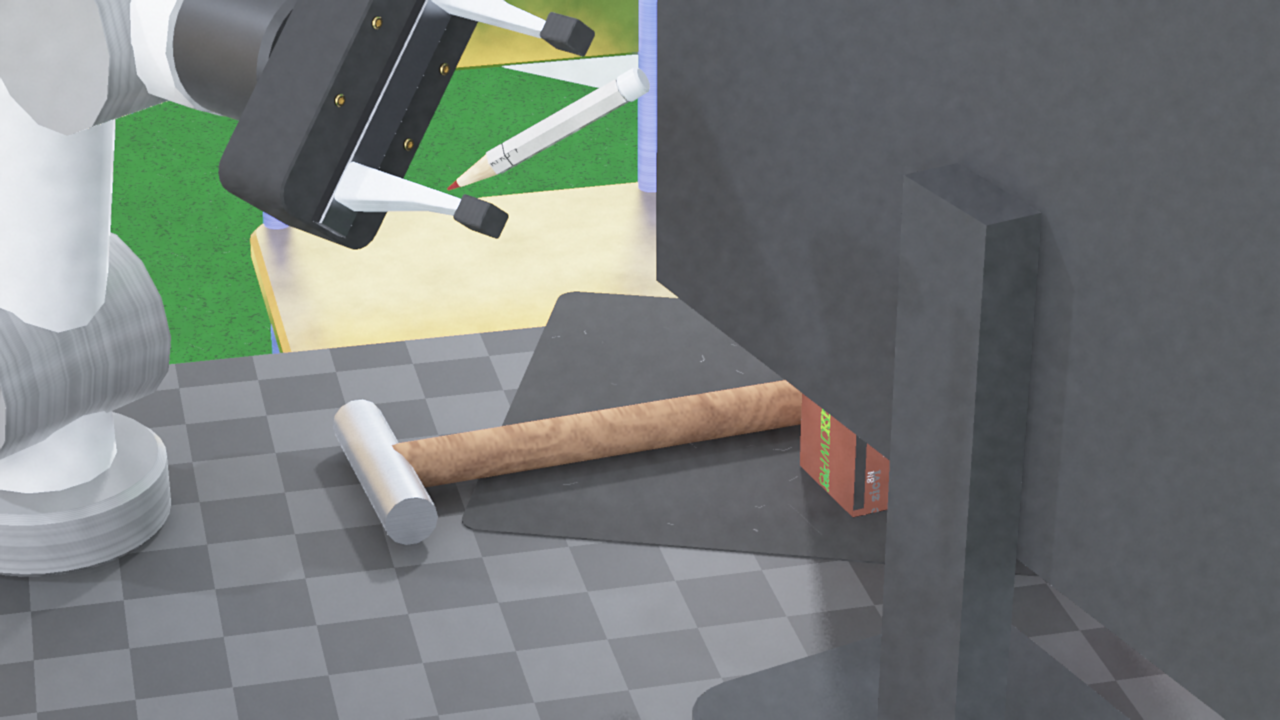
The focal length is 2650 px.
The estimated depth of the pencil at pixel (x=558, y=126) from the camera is 0.99 m.
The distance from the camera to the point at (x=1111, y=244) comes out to 0.95 m.
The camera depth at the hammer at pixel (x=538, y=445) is 1.37 m.
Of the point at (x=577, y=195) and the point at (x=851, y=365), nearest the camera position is the point at (x=851, y=365).
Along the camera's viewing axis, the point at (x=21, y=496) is 1.29 m out.
